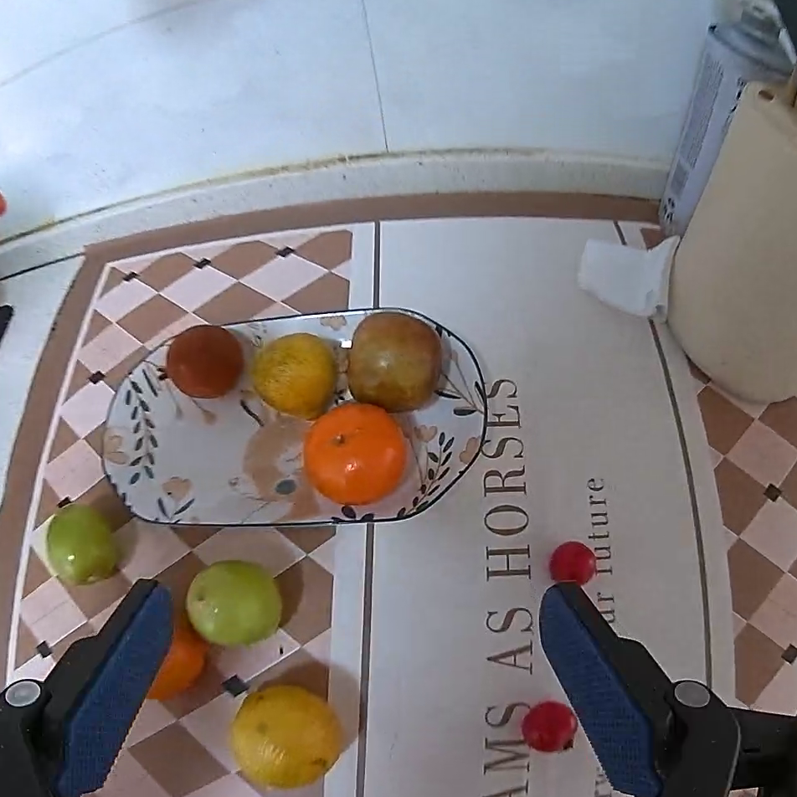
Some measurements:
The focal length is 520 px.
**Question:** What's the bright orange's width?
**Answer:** Around 6 centimetres

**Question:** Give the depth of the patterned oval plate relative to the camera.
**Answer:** Around 36 centimetres

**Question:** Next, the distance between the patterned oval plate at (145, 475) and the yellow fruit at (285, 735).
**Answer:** Around 21 centimetres

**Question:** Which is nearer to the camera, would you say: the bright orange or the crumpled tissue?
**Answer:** The bright orange

